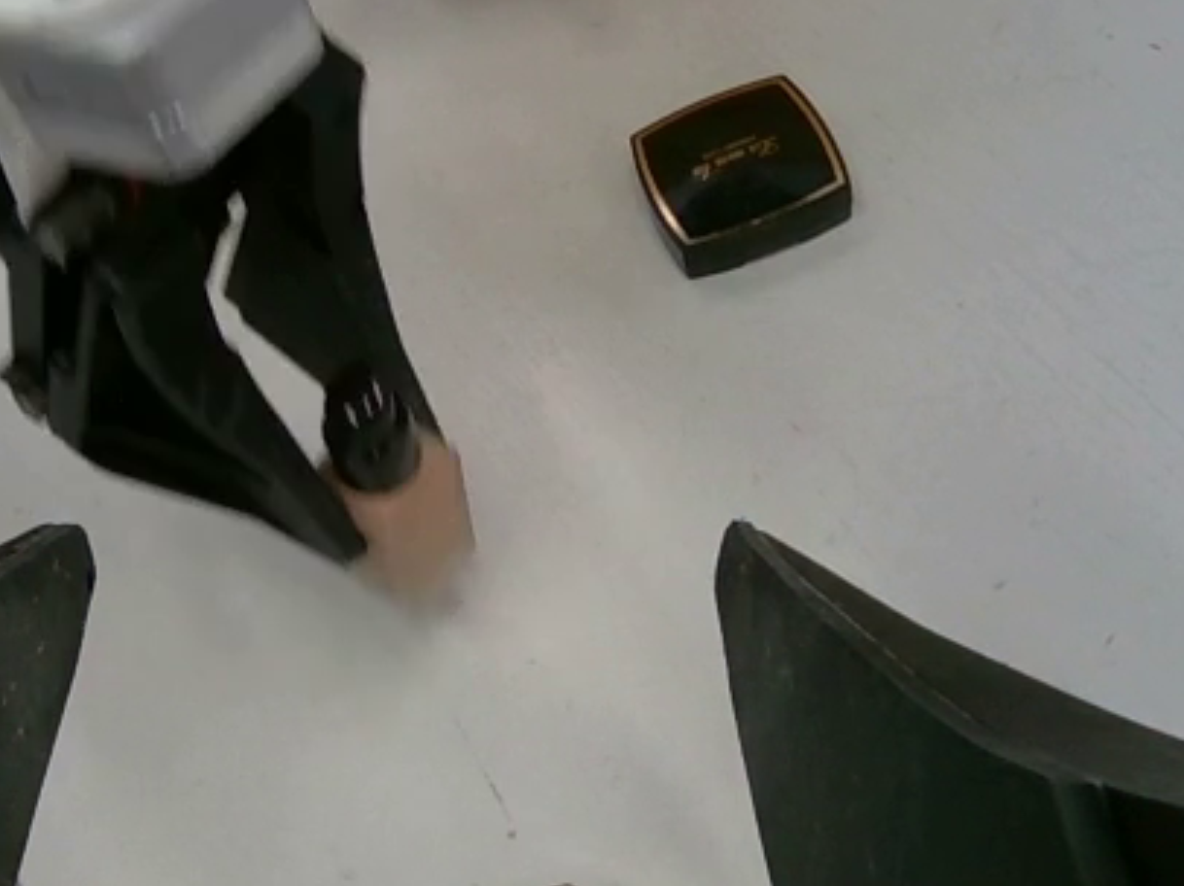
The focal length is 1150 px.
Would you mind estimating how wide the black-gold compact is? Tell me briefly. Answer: Best guess: 2.6 inches.
